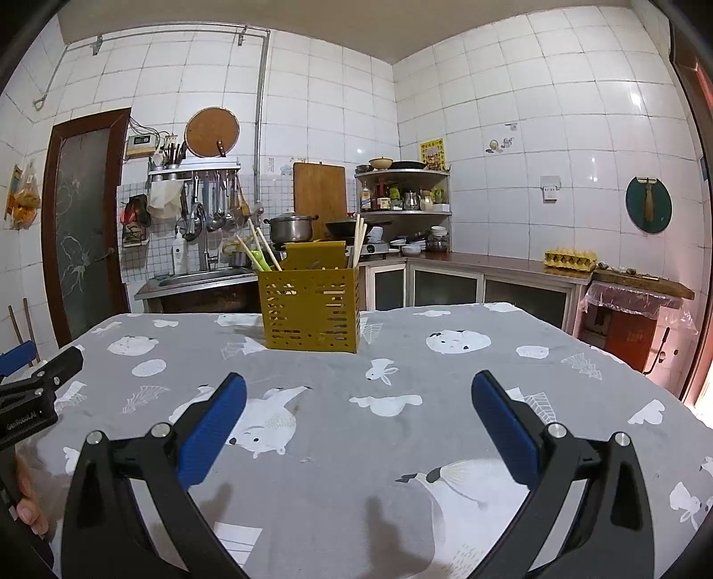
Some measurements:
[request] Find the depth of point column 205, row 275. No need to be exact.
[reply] About 131 cm from the camera.
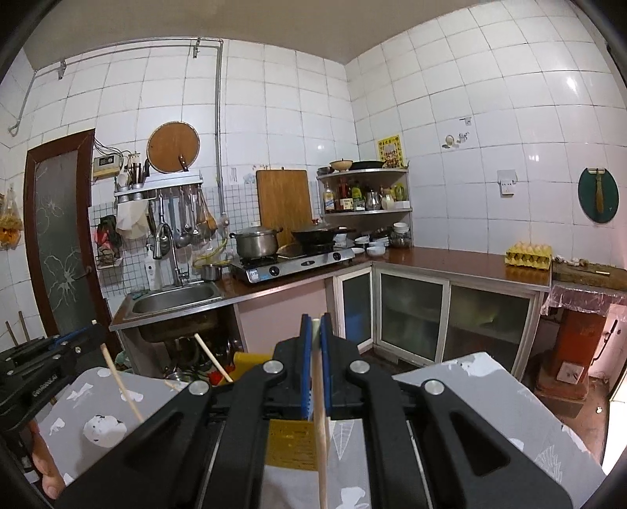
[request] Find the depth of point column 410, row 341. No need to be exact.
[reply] About 143 cm from the camera.
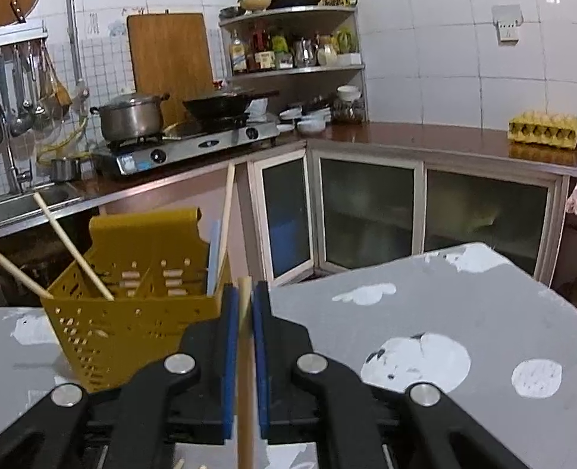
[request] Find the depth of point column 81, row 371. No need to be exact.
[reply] About 28 cm from the camera.
